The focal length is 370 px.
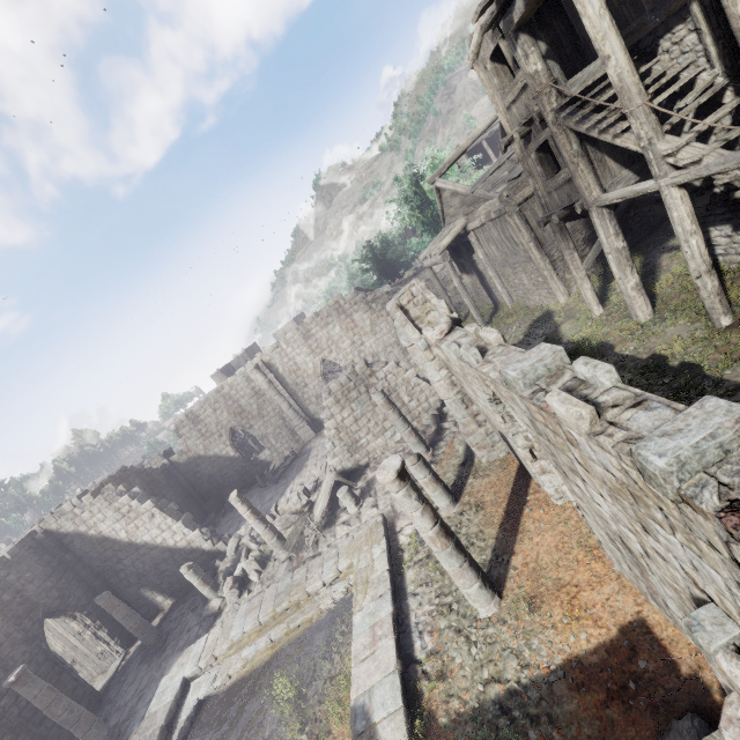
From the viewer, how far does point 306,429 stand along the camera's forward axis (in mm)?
26172

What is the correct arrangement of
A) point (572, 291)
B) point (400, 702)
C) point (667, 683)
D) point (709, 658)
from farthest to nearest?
point (572, 291)
point (400, 702)
point (667, 683)
point (709, 658)

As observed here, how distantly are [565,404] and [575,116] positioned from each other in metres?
9.11

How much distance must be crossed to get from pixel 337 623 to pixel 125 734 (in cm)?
873

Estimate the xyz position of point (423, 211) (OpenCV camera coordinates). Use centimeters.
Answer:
(455, -1345, 3131)

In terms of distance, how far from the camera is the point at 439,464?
13.4m

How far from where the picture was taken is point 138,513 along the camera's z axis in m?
17.2

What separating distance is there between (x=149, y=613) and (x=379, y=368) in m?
16.7

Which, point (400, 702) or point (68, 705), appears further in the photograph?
point (68, 705)

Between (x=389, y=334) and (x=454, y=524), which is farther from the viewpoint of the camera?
(x=389, y=334)

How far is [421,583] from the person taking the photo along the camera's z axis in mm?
9414

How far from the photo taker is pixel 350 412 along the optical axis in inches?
660

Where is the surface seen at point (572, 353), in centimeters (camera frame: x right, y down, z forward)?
(697, -58, 1271)

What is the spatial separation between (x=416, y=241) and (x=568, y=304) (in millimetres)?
21499

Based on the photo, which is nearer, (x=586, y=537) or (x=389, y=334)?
(x=586, y=537)

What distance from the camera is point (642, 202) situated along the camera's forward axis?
42.4 feet

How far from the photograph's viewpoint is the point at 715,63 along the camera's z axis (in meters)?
7.92

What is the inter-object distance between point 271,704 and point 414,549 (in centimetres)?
538

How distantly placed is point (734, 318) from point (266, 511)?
2071cm

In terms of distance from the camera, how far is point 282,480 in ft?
75.8

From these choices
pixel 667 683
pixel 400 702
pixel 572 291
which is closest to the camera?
pixel 667 683

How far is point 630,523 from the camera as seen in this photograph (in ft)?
14.0

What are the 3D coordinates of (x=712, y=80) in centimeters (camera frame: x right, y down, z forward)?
(740, -625, 798)
